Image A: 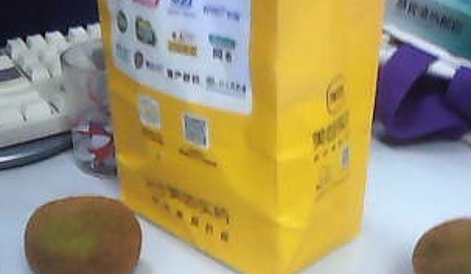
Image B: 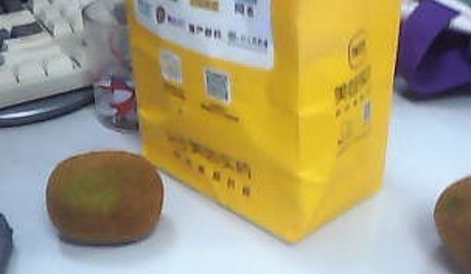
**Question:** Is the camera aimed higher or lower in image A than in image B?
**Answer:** higher

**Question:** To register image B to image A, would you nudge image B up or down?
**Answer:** down

